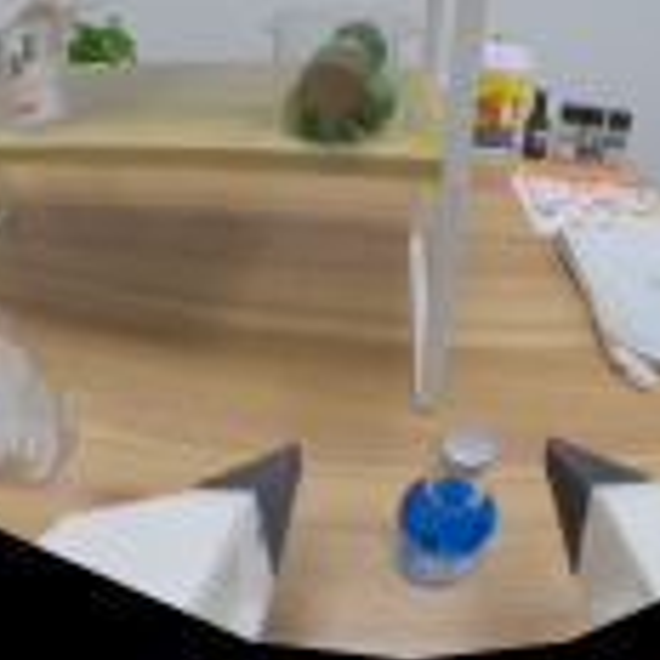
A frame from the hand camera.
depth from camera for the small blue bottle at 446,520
17.8 centimeters or so.
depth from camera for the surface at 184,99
26.6 centimeters.
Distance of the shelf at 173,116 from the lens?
The depth is 23.7 centimeters.
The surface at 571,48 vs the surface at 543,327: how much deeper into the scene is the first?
Close to 125.9 centimeters.
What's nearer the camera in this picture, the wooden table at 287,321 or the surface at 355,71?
That's the surface at 355,71.
